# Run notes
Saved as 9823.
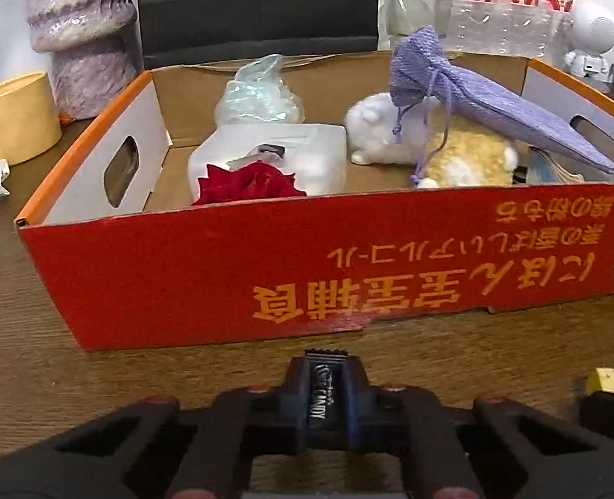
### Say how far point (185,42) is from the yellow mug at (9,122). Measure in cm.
19.7 cm

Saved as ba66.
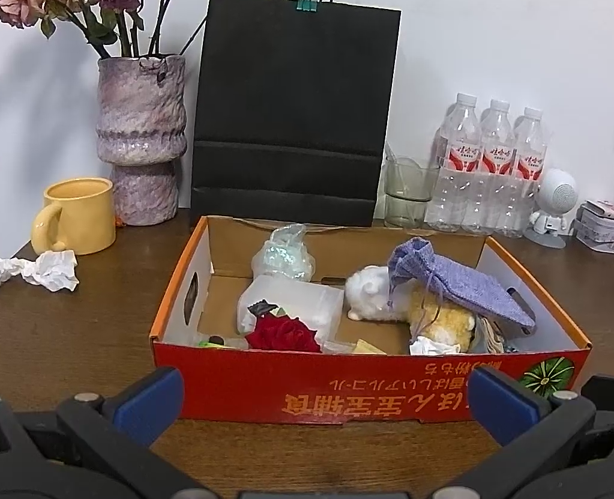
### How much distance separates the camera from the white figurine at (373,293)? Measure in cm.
41.8 cm

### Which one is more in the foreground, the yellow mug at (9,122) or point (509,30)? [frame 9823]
the yellow mug at (9,122)

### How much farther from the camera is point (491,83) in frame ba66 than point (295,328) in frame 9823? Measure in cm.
46.5 cm

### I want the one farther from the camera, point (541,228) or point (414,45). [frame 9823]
point (414,45)

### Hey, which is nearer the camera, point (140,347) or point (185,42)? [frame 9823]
point (140,347)

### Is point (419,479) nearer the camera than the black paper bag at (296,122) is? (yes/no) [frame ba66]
yes

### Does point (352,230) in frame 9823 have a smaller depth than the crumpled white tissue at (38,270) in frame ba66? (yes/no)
yes

